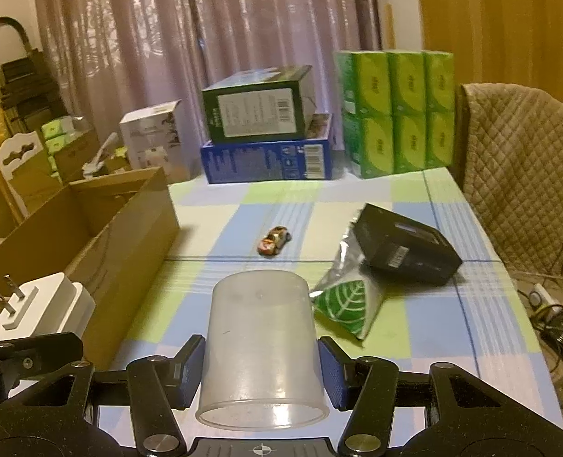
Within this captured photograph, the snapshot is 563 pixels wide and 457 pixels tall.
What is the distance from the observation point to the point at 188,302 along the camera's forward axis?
449 mm

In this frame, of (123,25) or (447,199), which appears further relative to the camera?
(123,25)

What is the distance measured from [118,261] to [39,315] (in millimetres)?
272

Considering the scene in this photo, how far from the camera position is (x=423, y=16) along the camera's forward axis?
0.650 metres

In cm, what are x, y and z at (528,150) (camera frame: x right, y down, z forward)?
(63.0, -21.4, 69.7)

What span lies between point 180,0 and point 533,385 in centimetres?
185.4

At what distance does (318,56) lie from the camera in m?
1.478

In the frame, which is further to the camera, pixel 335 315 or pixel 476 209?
pixel 476 209

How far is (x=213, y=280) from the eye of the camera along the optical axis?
1.586ft

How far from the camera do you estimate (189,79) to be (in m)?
1.623

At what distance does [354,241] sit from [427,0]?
631 millimetres

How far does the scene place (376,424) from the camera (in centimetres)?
6.0

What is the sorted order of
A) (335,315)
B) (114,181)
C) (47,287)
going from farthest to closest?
1. (114,181)
2. (335,315)
3. (47,287)

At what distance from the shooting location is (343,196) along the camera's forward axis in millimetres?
653

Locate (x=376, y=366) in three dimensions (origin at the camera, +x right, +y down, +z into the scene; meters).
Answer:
(0.027, 0.038, 0.089)

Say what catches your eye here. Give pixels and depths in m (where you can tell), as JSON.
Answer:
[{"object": "adapter", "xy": [41, 307], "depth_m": 0.149}, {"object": "clear plastic cup", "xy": [262, 348]}]

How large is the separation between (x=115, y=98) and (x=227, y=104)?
1.438 m

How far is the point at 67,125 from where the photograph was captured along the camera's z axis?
139.6 cm
